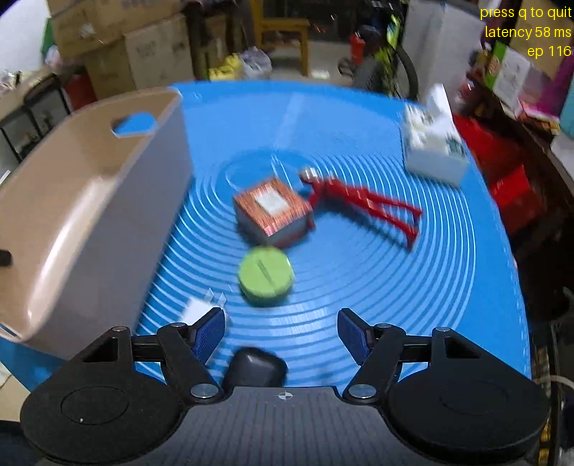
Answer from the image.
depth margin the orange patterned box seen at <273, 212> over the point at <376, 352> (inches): 6
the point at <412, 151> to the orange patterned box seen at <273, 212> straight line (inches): 8
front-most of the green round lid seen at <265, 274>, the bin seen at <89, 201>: green round lid
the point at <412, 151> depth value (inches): 12
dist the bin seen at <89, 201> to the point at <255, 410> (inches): 15
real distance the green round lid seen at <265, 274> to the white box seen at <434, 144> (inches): 11
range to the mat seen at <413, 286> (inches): 9
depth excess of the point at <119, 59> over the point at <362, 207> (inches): 13
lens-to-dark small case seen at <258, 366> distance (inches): 7
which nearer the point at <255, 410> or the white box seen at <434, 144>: point at <255, 410>
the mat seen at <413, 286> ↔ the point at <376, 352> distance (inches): 7
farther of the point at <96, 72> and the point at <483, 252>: point at <96, 72>
